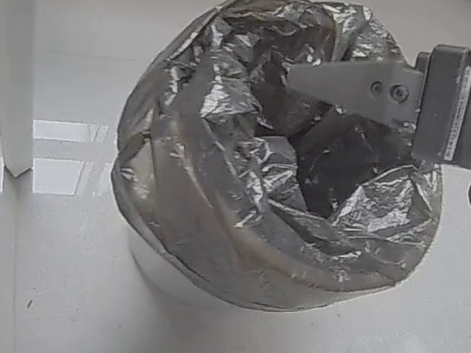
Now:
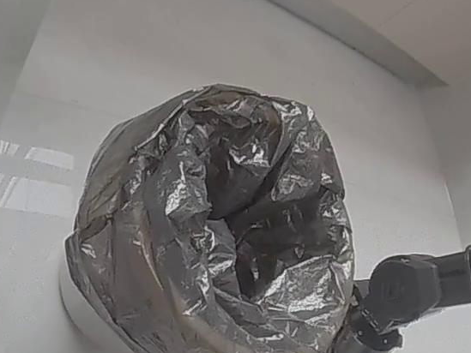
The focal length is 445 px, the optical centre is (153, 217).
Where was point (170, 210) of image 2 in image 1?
[206, 112]
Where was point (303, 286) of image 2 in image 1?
[382, 202]
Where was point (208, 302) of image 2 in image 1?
[263, 213]
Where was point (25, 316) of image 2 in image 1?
[94, 272]
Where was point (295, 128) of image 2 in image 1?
[352, 29]
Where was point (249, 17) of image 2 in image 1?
out of view
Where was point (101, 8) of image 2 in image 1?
out of view
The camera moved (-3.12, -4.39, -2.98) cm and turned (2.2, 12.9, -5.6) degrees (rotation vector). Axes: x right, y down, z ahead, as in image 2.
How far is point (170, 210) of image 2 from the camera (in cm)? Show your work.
Match in image 1: (206, 112)
Lens distortion: small
Without the rotation = (206, 112) rotated by (-2.2, -12.9, 5.6) degrees = (115, 131)
Shift in y = 131 - 210 = -79 px
Pixels from centre = 131 - 217 = -86 px
Depth = (focal length * move down - pixels from centre * move ahead) / shift = (445 * (-4.39) - (-86) * (-2.98)) / (-79) = (-1953.55 - 256.28) / (-79) = -2209.83 / (-79) = 28.0 cm
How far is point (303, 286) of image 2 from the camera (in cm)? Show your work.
Match in image 1: (382, 202)
Lens distortion: too large to triangulate
Estimated depth ~ 36.3 cm
